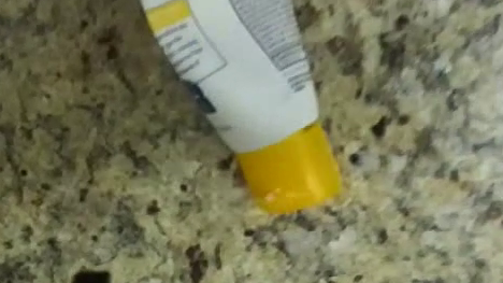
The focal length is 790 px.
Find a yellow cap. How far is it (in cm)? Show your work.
Pixel: (290, 169)
Edges: (250, 190), (333, 157)
Size in pixels = sqrt((333 - 250)^2 + (190 - 157)^2) = 89 px
Actual size: about 3.3 cm
Depth = focal length * actual size / size in pixels = 790 * 3.3 / 89 = 29.3 cm
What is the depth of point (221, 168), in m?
0.326
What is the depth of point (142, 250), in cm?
34.7
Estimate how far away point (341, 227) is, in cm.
32.2
